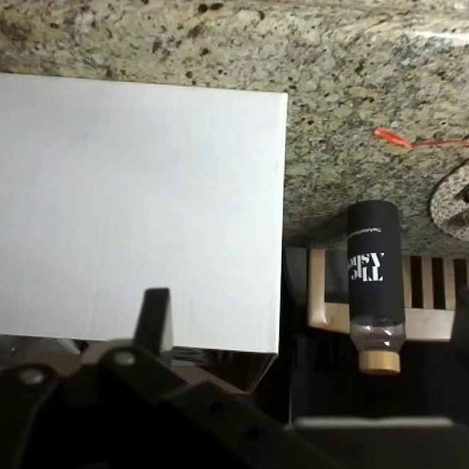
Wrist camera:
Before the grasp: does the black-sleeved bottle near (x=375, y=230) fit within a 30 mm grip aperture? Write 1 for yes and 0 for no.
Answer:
0
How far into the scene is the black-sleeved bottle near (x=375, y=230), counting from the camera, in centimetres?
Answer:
71.1 cm
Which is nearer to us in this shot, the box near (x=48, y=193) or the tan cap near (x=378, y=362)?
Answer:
the box
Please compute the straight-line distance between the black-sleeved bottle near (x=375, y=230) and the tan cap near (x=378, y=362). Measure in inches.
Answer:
7.1 in
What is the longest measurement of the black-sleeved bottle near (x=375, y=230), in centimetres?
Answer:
23.5 cm
